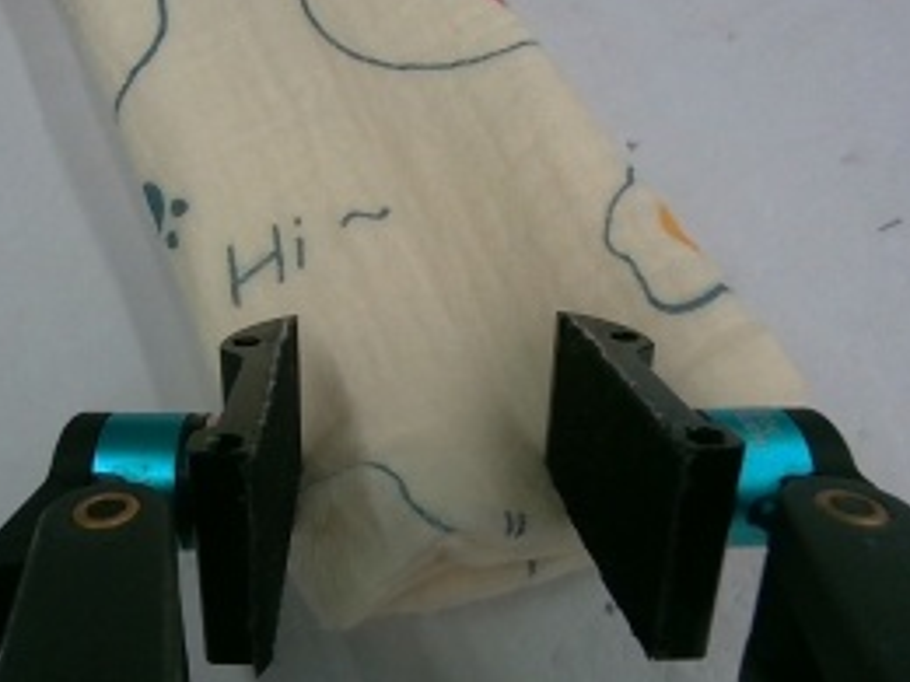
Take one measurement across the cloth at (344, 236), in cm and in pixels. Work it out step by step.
Physical span ≈ 6.9 cm
Opposite edges: (192, 301), (594, 130)
Apparent span = √((594 - 192)² + (301 - 130)²) = 437 px
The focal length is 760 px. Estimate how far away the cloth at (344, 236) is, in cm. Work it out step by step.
Depth = focal length × physical span / apparent span = 760 × 6.9 / 437 = 12.0 cm
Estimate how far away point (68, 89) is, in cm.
15.8
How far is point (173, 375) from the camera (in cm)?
11.9
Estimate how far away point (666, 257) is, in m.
0.11
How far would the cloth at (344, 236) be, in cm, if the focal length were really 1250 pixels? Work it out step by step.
Depth = focal length × physical span / apparent span = 1250 × 6.9 / 437 = 19.7 cm
